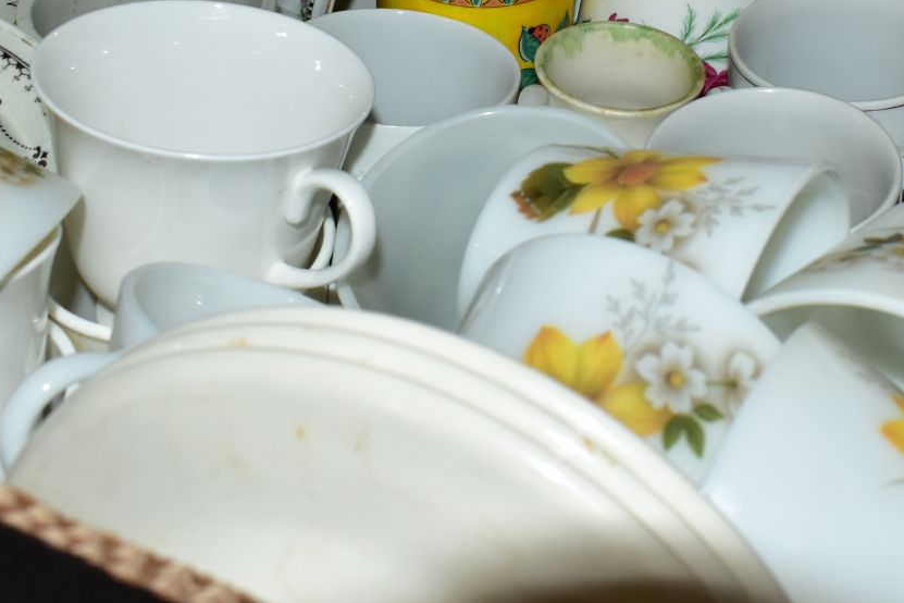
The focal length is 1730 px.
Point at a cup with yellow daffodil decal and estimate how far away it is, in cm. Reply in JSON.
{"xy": [666, 211], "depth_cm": 44.1}
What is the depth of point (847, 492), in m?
0.374
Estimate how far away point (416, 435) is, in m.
0.348
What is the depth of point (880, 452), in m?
0.380
